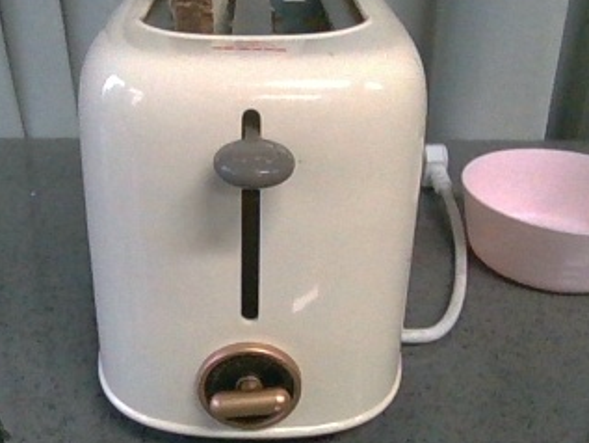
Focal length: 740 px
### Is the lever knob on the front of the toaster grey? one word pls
Yes

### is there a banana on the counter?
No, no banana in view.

### Is point (x=196, y=242) out past 10 cm from the camera? Reply YES or NO.
YES.

### Please determine how far apart point (x=209, y=408) and the cream toaster at (x=257, y=209) are. (in cm) Leave out the unit.
8.2

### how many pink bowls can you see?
There is one pink bowl.

### Measured from the camera, is point (x=511, y=92) farther than point (x=130, y=214)? Reply YES or NO.
YES.

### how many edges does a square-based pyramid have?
Eight edges

